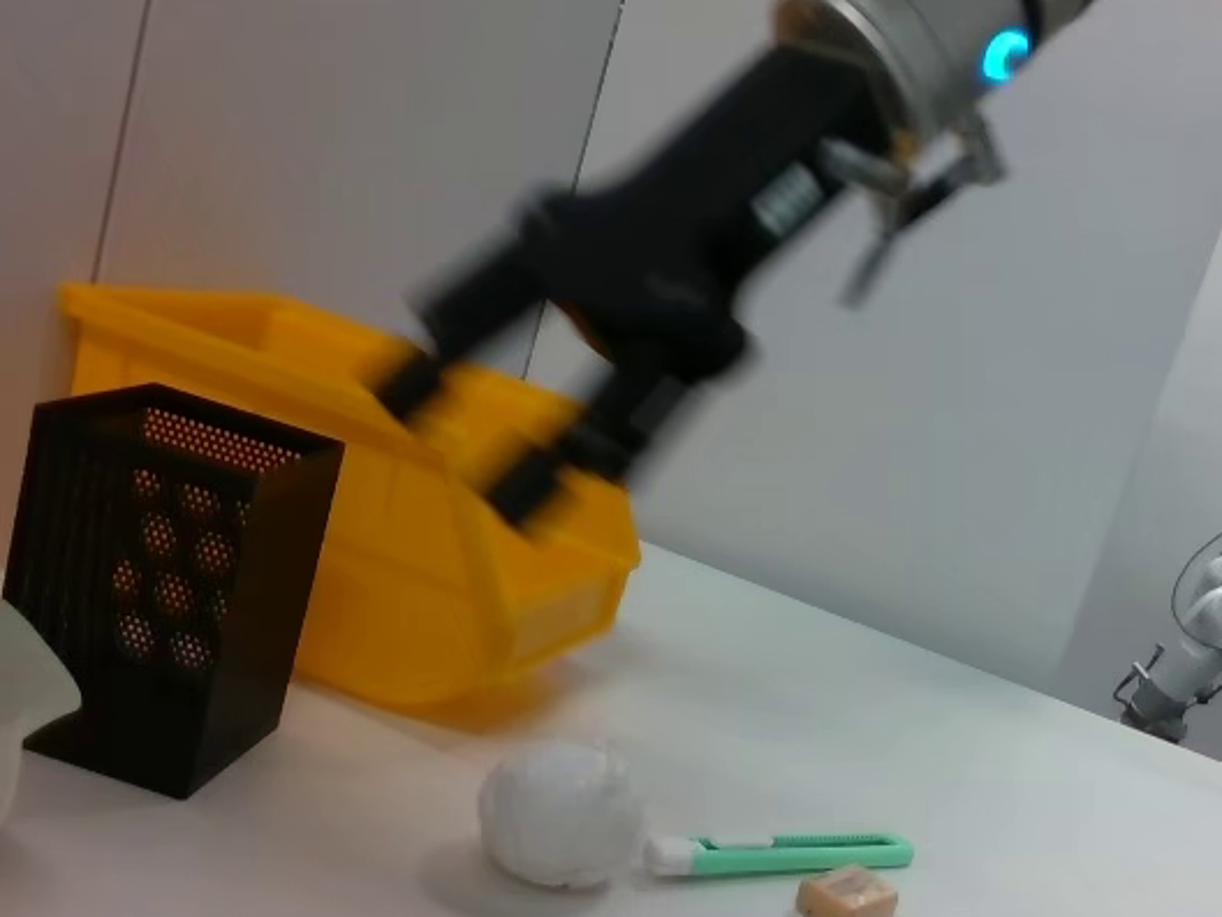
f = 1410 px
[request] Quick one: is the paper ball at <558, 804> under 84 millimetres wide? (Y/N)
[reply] Y
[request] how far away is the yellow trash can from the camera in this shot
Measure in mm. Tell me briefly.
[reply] It's about 534 millimetres away.
